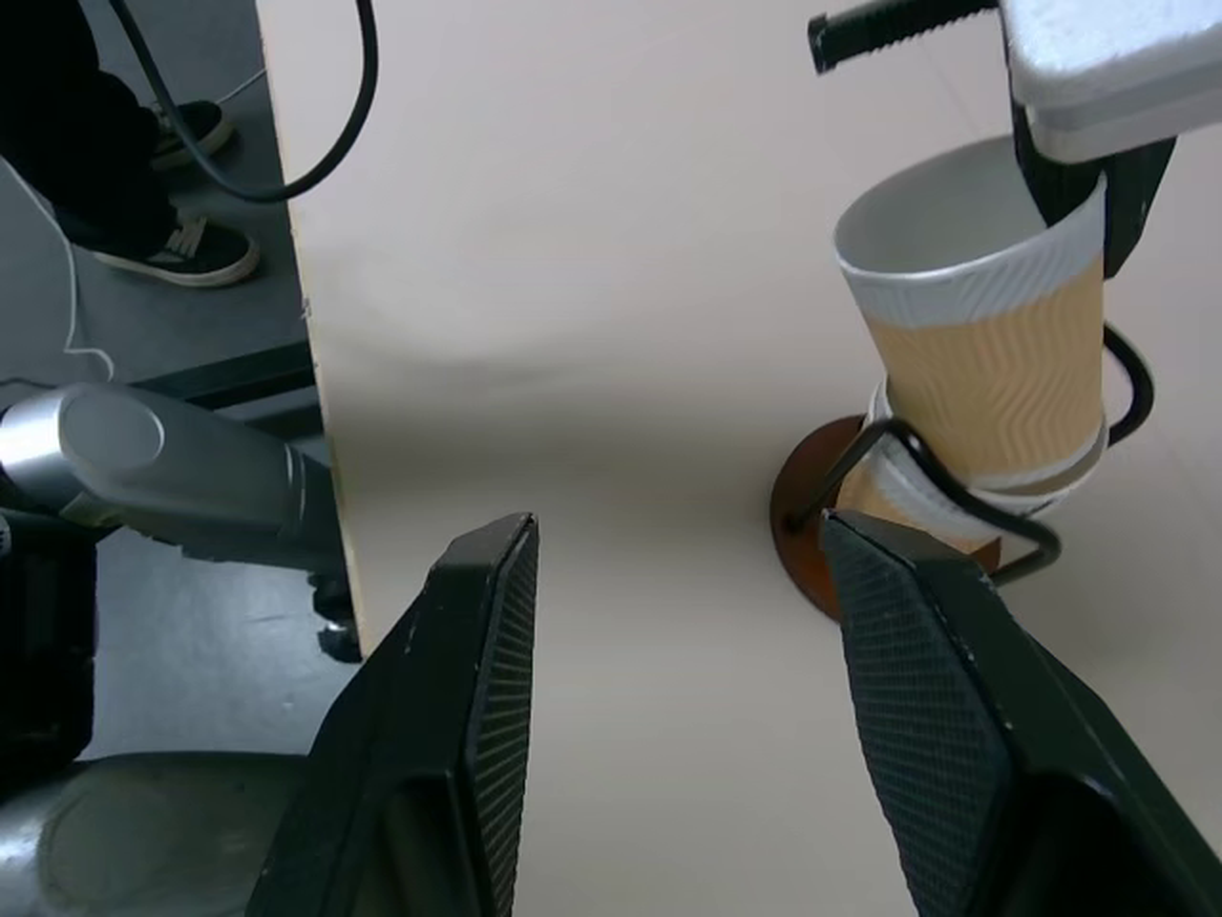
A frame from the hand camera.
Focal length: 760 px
What's your best estimate of how long the paper cup at pixel (x=978, y=297) is (centimeters)? Roughly is fine.

10 cm

Along the viewing direction, how far away is the paper cup at pixel (x=978, y=297) (centimeters)? Roughly is fine.

19 cm

